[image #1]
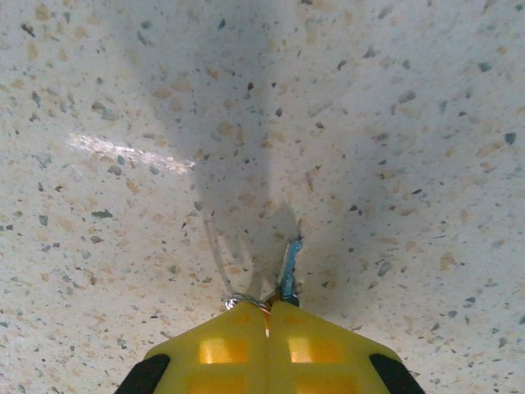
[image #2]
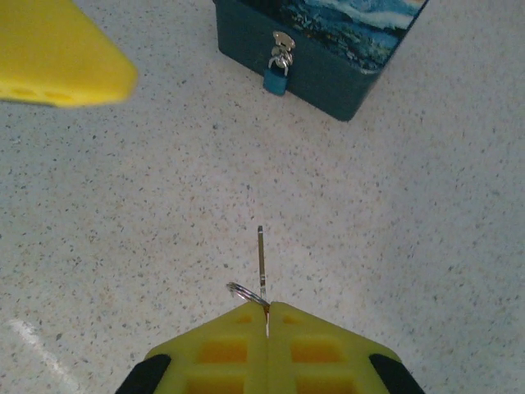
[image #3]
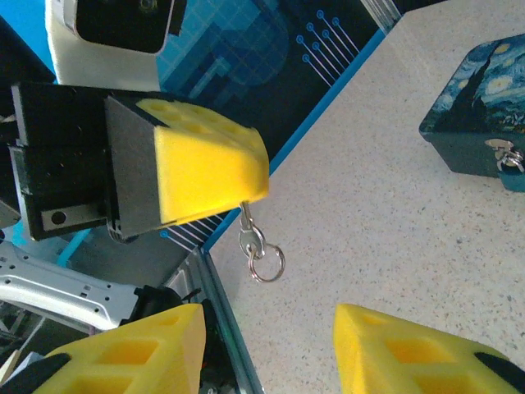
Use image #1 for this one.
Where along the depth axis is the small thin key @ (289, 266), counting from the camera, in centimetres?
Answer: 9.1 cm.
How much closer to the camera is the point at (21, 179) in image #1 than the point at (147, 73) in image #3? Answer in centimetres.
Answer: 8.1 cm.
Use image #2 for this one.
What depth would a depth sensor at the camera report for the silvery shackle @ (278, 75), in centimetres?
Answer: 31.4 cm.
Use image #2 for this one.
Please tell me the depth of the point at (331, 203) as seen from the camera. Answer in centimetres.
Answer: 29.8 cm.
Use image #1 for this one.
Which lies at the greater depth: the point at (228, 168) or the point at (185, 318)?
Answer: The point at (185, 318).
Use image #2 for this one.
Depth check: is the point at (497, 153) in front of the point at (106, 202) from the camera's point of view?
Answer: No.
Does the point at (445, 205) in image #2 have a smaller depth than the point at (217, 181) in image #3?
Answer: No.
